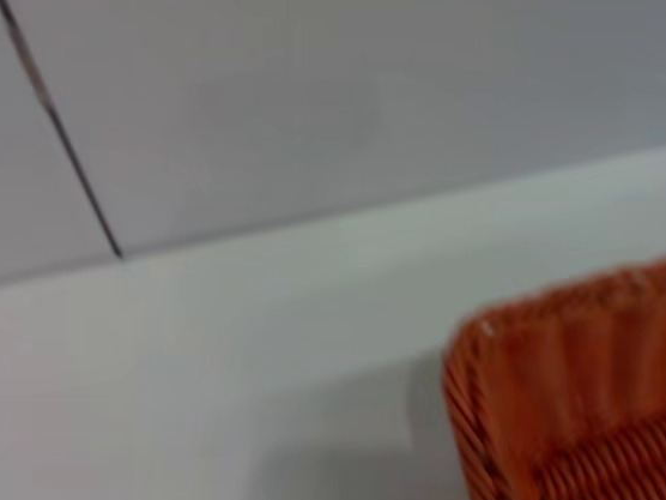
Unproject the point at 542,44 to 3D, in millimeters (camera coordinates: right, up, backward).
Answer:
(118, 116, -418)

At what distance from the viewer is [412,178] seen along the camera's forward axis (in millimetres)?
482

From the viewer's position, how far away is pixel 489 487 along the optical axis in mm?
274

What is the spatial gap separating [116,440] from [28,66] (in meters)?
0.197

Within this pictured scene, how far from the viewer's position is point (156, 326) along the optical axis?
17.40 inches

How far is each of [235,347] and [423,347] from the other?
4.32 inches

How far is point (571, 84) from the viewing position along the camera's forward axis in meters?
0.447

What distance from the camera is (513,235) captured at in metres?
0.468

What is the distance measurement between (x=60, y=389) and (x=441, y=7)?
0.972 feet

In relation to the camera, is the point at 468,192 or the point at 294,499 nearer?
the point at 294,499

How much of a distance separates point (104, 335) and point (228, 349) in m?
0.077

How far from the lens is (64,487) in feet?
1.237

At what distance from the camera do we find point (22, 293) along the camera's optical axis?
0.466 metres

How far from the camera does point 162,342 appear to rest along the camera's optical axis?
434mm

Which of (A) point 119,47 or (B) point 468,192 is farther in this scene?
(B) point 468,192

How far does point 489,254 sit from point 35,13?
0.937 feet

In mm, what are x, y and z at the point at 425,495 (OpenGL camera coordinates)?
(45, -121, -358)

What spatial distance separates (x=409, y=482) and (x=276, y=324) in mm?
125

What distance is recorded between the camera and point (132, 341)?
436 millimetres

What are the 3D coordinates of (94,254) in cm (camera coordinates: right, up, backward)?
(-15.3, -0.3, -47.0)
